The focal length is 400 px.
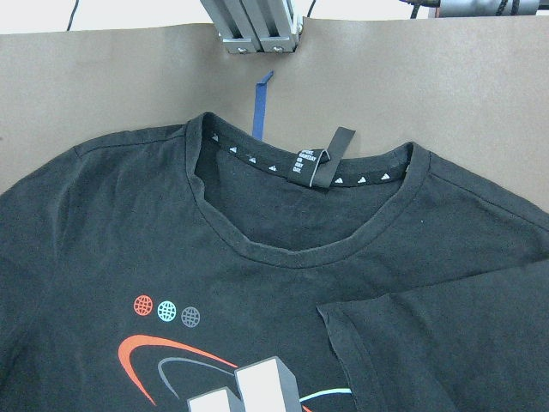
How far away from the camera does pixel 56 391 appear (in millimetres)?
356

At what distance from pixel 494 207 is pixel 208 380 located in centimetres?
27.5

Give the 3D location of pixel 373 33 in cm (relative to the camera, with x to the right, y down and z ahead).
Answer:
(8.6, -15.0, 34.7)

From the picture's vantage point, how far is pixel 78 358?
35.9 cm

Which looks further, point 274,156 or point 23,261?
point 23,261

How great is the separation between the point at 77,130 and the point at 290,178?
0.222 metres

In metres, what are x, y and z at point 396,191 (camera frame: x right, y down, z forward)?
(0.100, -0.011, 0.329)

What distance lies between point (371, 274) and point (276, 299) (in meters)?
0.082

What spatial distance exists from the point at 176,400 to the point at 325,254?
0.593ft

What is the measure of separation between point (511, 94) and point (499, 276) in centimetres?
14.7

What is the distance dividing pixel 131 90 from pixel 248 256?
200 millimetres

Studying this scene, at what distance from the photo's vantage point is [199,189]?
350 mm

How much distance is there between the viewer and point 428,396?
27.6 centimetres

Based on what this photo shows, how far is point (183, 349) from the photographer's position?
346mm

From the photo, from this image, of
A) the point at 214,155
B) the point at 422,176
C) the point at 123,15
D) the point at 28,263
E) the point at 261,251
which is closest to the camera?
the point at 422,176

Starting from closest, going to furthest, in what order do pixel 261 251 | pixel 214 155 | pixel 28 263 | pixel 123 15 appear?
pixel 261 251 → pixel 214 155 → pixel 28 263 → pixel 123 15

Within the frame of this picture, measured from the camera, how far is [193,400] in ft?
1.114

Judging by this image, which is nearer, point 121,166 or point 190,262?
point 190,262

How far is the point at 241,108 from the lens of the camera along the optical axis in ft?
1.193

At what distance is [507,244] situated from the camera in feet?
1.006

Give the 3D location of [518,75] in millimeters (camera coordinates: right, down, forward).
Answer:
(198, -105, 323)

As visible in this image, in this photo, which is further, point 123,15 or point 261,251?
point 123,15

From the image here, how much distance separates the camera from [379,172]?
13.01 inches
